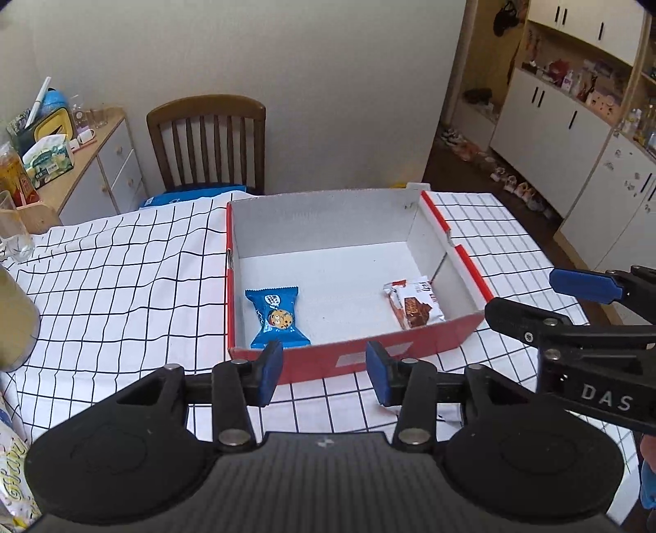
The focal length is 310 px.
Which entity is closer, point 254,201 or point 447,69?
point 254,201

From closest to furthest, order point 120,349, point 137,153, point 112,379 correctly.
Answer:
point 112,379, point 120,349, point 137,153

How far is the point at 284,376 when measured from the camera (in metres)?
0.312

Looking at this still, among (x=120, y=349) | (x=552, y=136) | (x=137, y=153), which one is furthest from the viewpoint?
(x=552, y=136)

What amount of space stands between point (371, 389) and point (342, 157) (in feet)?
3.625

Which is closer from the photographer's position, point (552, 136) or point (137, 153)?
point (137, 153)

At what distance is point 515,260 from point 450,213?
0.527ft

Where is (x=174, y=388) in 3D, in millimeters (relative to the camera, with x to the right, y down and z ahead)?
(-45, 34, 79)

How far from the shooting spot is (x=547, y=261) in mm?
510

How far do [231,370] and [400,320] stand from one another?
32.8 cm

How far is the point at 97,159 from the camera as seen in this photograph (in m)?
0.653

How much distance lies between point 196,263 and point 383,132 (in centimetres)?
104.9

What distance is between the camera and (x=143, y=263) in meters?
0.430

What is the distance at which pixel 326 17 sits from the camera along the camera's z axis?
30.32 inches

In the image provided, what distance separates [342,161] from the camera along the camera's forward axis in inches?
49.71

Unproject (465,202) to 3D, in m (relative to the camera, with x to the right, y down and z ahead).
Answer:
(0.305, -0.153, 0.602)

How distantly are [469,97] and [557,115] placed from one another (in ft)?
3.663

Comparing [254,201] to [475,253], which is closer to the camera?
[254,201]

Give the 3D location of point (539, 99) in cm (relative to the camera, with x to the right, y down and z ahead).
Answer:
(158.6, -127.6, 156.5)

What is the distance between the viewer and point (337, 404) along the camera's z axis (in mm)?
325

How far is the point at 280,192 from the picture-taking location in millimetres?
1309

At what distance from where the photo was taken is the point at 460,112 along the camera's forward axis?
2518 mm

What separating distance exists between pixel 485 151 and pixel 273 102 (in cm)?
215.8
